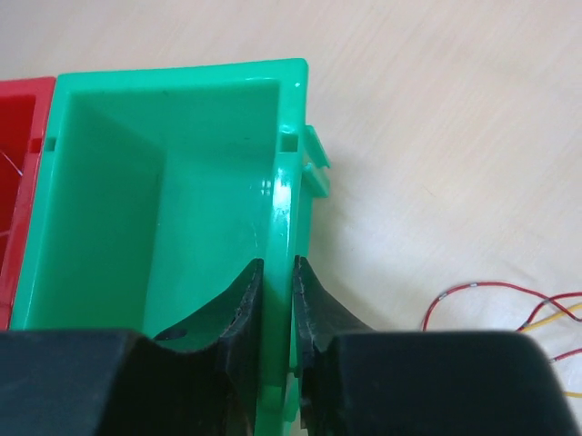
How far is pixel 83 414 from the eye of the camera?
0.097 feet

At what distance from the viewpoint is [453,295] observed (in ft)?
0.593

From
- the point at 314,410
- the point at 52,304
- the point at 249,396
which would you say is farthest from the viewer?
the point at 52,304

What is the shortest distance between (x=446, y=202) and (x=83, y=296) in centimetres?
18.8

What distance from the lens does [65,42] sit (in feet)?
0.900

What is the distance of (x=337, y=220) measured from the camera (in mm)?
201

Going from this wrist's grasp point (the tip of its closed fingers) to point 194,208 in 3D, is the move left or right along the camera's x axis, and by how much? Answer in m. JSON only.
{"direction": "left", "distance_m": 0.055}

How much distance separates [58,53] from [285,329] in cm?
28.9

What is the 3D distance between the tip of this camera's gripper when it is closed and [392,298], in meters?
0.072

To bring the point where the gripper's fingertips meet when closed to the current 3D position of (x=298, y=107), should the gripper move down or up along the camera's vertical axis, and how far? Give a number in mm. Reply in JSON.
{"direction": "up", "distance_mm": 62}

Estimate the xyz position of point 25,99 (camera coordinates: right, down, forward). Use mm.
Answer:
(-128, -58, 170)

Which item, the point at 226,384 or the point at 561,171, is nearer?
the point at 226,384

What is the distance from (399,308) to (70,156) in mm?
176

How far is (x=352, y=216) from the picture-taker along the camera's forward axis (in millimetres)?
199

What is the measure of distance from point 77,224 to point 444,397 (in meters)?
0.180

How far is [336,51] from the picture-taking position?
0.218 metres

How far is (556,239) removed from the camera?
17.3 centimetres

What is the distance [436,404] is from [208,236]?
0.641 ft

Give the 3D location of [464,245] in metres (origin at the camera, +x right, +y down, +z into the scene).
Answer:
(0.088, 0.013, 0.183)

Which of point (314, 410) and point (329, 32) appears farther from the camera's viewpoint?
point (329, 32)

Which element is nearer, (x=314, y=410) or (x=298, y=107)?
(x=314, y=410)

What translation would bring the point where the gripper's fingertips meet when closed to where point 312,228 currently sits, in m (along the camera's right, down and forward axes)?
(0.016, -0.015, 0.054)

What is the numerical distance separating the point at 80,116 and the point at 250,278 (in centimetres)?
11.9

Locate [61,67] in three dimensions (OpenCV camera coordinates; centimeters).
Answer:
(-17.7, -11.7, 27.1)

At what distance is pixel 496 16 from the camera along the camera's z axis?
0.648 feet

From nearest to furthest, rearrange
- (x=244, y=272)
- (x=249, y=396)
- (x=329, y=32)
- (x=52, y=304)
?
(x=249, y=396)
(x=244, y=272)
(x=52, y=304)
(x=329, y=32)

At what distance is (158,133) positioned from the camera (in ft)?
0.628
